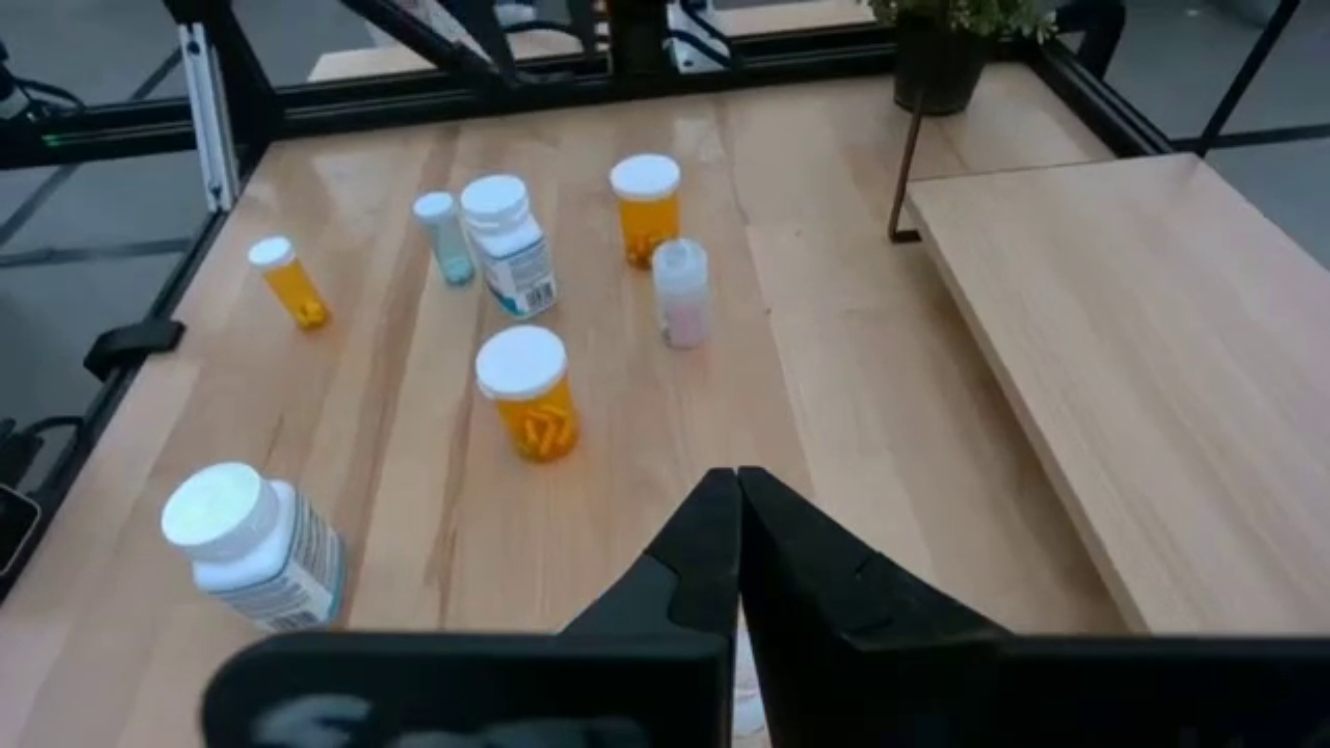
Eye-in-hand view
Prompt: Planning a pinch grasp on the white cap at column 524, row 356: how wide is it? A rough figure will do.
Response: 2 inches

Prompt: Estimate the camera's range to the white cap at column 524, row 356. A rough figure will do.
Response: 13 inches

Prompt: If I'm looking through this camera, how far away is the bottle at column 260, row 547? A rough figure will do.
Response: 11 inches

